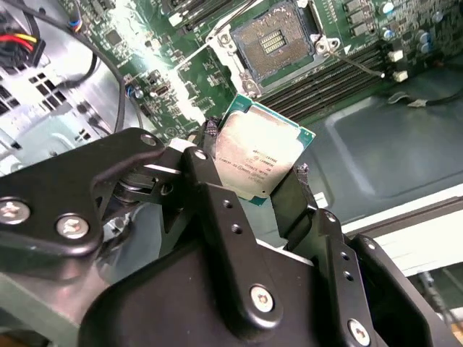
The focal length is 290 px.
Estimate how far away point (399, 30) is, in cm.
24.4
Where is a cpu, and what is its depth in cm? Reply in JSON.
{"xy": [260, 155], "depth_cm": 14.7}
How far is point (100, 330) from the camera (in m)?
0.051
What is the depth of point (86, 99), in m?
0.300
